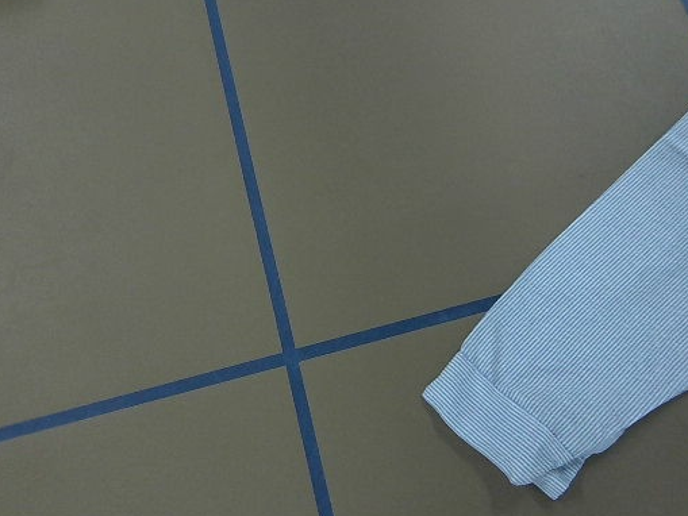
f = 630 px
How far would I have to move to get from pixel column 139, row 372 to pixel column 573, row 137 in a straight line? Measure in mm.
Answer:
around 389 mm
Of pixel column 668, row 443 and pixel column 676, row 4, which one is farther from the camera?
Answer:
pixel column 676, row 4
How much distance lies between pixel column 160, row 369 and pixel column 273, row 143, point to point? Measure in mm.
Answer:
around 201 mm
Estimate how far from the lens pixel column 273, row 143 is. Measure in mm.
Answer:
around 523 mm
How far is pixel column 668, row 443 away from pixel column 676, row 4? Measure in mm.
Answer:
around 366 mm
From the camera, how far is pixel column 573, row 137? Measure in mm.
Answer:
around 506 mm
